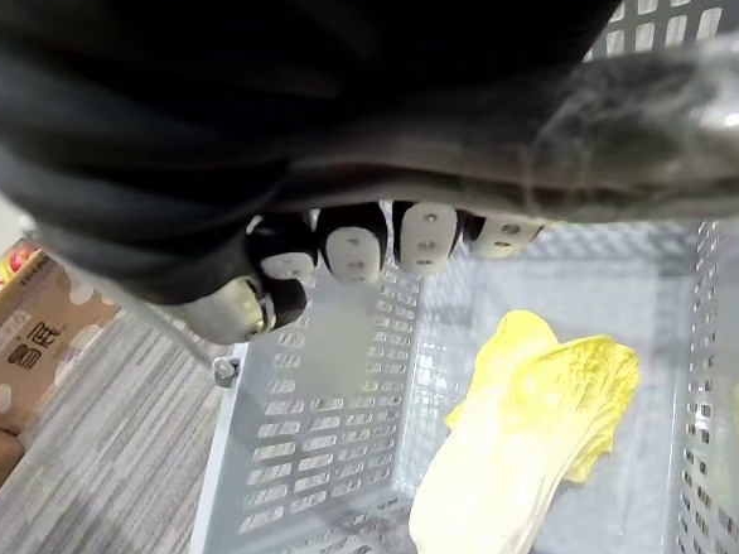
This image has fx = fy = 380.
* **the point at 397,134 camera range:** 61 mm.
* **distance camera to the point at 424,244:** 97 mm.
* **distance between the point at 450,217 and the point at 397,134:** 31 mm.
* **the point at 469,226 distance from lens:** 98 mm.
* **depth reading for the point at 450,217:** 87 mm.
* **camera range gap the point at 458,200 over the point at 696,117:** 21 mm.
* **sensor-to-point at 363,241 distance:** 94 mm.
